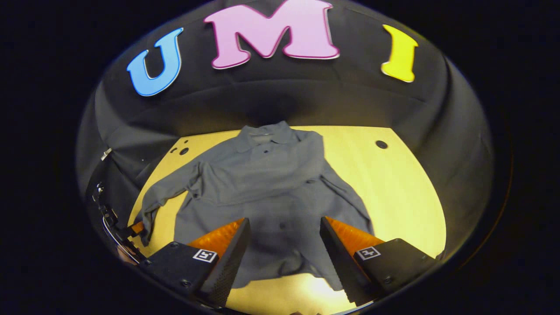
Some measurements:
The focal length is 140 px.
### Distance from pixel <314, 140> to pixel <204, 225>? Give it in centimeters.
43.5 cm

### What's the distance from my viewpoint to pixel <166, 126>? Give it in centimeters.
55.0 cm

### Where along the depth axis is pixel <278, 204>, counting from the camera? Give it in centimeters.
31.3 cm

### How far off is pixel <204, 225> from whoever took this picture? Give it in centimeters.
27.5 cm

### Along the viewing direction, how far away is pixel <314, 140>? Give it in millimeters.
451 mm

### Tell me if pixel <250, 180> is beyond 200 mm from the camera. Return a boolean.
true

